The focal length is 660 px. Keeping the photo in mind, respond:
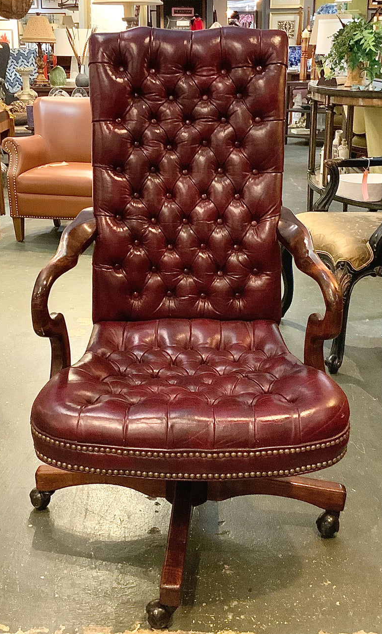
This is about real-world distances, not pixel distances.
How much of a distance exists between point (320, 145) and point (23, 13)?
3.80 m

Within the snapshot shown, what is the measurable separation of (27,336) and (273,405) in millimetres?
1605

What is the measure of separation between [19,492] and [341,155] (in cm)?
325

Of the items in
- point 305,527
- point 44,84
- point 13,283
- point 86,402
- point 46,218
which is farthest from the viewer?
point 44,84

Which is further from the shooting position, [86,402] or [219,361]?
[219,361]

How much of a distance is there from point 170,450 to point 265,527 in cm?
53

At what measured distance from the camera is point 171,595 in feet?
4.32

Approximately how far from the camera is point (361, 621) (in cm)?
136

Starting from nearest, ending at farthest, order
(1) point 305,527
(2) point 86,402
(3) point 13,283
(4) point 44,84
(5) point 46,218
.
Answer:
1. (2) point 86,402
2. (1) point 305,527
3. (3) point 13,283
4. (5) point 46,218
5. (4) point 44,84

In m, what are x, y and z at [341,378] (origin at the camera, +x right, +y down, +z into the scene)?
(0.54, 0.22, 2.37)

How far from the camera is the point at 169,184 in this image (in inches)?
72.9

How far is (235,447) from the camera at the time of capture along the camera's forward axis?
1249 mm

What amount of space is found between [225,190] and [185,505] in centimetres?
87

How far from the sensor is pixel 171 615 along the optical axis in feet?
4.42

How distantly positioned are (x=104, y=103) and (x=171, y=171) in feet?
0.84

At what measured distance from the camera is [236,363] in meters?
1.64

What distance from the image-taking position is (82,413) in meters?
1.29

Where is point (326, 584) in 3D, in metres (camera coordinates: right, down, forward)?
(0.30, 0.59, 1.45)

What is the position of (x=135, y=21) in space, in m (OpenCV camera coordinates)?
(-0.32, -1.72, 3.85)

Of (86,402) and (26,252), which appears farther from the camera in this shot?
(26,252)

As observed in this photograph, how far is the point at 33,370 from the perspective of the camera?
238cm

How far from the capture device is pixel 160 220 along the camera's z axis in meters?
1.86

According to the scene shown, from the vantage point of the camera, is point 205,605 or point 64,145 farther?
point 64,145
